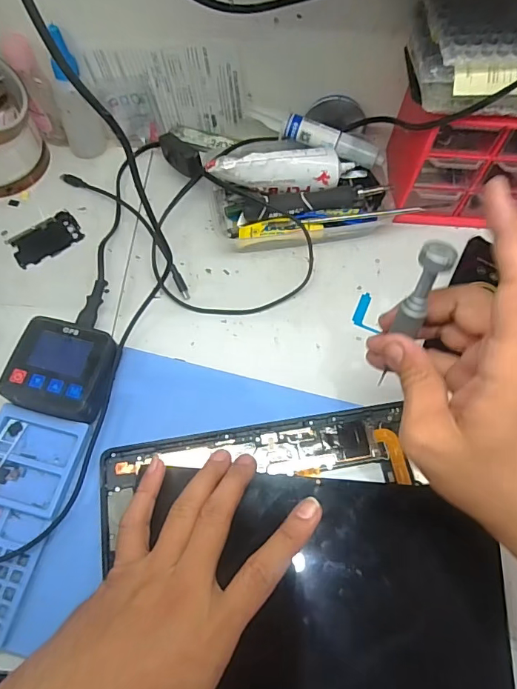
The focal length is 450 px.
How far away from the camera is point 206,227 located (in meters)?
0.433

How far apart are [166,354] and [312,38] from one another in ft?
0.989

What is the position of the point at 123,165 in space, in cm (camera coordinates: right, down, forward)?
(-13.7, -18.1, 45.5)

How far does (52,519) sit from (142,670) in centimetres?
13.7

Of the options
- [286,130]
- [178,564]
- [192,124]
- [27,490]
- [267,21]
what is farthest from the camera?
[192,124]

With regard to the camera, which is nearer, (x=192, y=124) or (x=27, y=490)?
(x=27, y=490)

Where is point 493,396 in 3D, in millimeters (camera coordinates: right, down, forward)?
(110, 24, 210)

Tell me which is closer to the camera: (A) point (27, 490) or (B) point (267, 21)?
(A) point (27, 490)

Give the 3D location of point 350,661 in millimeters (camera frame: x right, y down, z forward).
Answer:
(59, 202, 286)

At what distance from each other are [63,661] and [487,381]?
0.245m

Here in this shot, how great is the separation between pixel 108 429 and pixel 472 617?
0.285 metres

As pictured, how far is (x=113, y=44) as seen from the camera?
15.91 inches

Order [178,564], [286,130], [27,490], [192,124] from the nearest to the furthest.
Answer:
[178,564]
[27,490]
[286,130]
[192,124]

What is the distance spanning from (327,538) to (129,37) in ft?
1.460

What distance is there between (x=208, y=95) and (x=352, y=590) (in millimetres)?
446

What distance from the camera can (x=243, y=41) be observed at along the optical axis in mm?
394

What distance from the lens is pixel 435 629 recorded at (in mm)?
296

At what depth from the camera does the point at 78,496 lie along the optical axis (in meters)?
0.324

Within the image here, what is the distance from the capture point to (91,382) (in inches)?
13.25

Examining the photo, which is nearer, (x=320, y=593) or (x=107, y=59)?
(x=320, y=593)

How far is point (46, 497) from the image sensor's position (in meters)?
0.328

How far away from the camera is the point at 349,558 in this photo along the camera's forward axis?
0.306 meters

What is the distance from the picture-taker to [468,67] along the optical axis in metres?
0.300
